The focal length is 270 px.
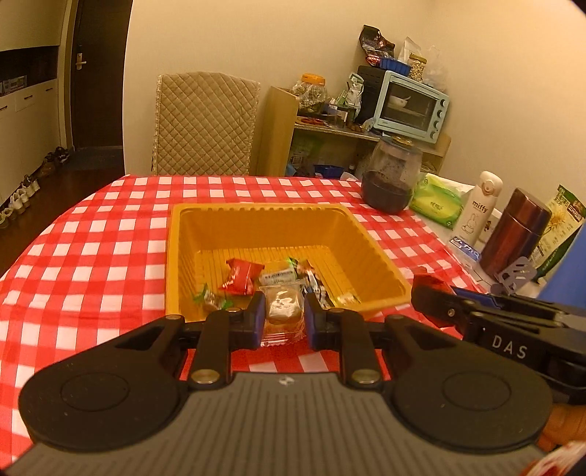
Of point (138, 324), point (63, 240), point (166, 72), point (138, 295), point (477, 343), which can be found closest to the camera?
point (477, 343)

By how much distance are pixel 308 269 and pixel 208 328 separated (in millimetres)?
287

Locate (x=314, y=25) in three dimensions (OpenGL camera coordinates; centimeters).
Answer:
(14.7, 104.9, -109.5)

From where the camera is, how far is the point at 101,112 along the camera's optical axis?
223.7 centimetres

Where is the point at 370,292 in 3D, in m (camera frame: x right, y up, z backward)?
(0.116, -0.084, -0.355)

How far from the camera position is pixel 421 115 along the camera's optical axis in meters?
1.229

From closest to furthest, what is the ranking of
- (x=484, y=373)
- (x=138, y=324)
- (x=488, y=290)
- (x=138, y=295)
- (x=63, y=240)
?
(x=484, y=373)
(x=138, y=324)
(x=138, y=295)
(x=63, y=240)
(x=488, y=290)

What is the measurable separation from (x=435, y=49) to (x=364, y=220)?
125.7 centimetres

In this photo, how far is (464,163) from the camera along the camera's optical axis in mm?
1155

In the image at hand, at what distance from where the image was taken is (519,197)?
413 millimetres

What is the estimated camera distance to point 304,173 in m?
1.387

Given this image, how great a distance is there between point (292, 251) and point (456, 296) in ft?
0.986

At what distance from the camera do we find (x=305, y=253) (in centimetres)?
43.7

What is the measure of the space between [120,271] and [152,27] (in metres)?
1.219

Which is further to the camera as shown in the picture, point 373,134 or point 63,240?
point 373,134

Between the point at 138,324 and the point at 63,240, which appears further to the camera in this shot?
the point at 63,240

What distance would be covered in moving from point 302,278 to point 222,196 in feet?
0.890

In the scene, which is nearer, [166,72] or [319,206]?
[319,206]

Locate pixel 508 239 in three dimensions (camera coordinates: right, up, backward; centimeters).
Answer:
(47.9, -1.8, -44.1)

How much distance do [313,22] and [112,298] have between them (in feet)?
4.725

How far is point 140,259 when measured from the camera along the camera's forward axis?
0.351 m

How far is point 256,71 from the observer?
1.170 meters

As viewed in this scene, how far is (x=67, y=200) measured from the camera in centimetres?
165.0
